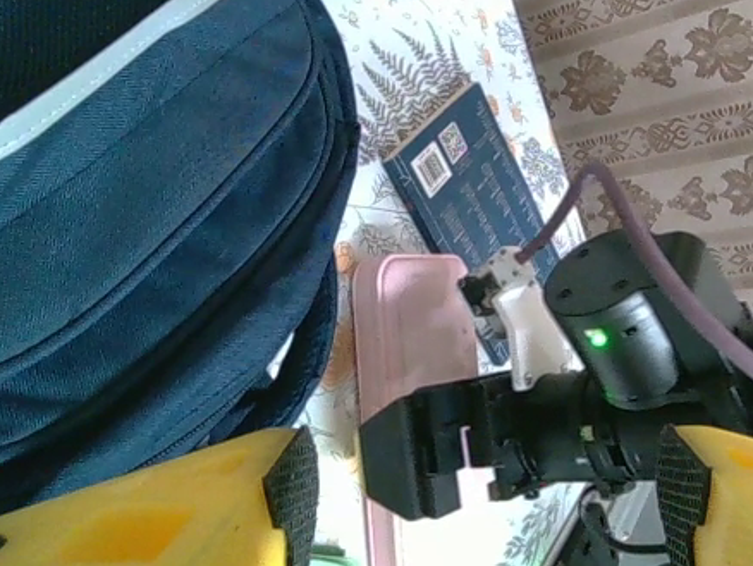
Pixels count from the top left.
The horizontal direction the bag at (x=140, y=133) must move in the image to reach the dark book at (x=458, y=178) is right.
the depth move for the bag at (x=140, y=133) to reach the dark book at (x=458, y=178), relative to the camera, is farther
